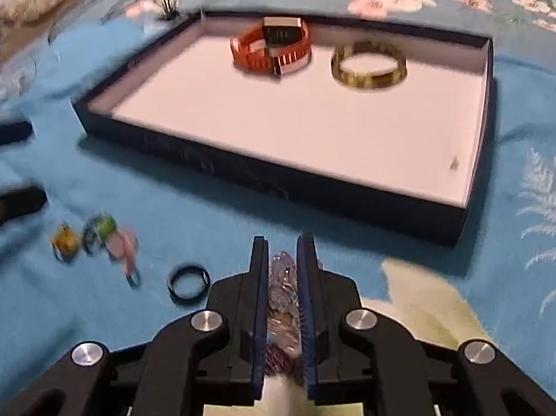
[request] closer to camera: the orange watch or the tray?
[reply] tray
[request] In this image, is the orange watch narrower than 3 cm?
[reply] no
